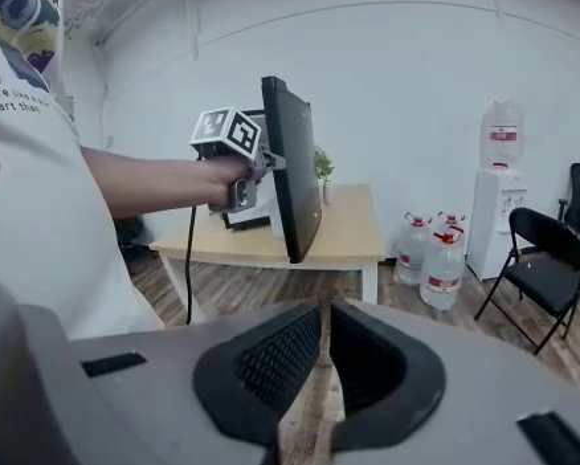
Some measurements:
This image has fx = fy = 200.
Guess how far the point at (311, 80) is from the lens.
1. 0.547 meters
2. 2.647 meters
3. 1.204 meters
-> 3
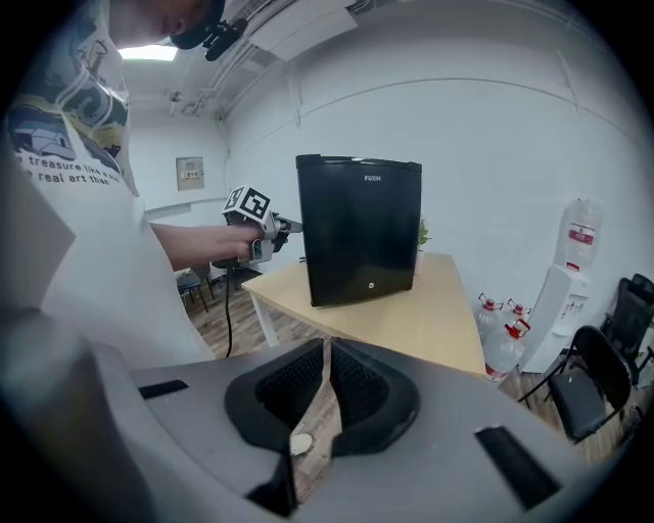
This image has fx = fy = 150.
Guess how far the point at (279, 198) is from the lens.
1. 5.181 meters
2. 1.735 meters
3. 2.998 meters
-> 2
